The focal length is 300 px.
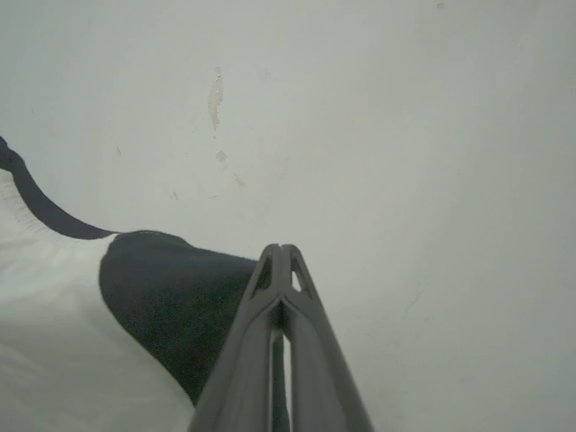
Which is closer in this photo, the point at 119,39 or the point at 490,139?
the point at 490,139

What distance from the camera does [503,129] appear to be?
0.36 m

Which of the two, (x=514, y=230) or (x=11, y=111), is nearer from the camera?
(x=514, y=230)

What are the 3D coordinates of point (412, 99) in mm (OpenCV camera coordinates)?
(165, -155, 395)

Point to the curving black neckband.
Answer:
(39, 210)

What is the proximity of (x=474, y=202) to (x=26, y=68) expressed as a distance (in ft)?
2.23

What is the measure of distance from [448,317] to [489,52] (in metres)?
0.34

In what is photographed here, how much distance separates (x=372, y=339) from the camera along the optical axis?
411mm

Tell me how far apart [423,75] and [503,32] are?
105mm

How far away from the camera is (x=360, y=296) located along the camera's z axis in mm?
407

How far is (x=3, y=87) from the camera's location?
0.44m

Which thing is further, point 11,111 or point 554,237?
point 11,111

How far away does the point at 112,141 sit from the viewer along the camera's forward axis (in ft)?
1.44

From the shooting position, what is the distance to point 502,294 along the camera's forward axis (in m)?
0.36

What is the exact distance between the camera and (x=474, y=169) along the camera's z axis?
36.5 cm

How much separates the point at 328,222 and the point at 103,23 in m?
0.51

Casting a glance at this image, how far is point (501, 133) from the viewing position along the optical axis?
36.3 centimetres

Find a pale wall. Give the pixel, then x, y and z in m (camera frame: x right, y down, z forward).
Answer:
(471, 149), at (0.229, -0.083, 0.371)

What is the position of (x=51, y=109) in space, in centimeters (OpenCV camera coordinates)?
(-36.7, -16.5, 44.2)
